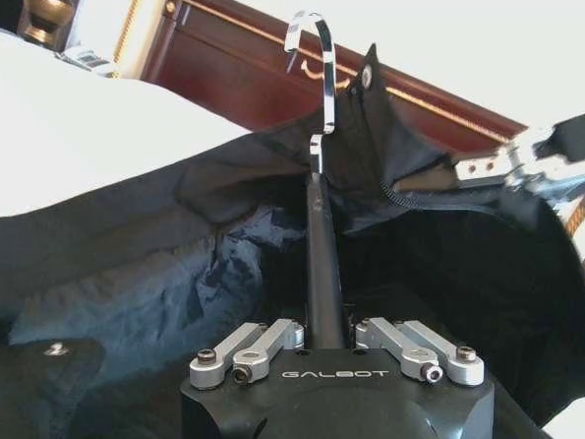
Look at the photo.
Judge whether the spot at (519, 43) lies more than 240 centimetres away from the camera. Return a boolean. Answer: False
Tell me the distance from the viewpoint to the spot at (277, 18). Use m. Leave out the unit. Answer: 1.858
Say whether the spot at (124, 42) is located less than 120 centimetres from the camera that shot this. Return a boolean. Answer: False
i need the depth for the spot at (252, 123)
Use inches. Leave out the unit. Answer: 74.8
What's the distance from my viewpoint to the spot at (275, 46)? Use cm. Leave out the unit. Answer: 182.6
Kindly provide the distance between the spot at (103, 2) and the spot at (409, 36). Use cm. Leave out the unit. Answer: 165.7
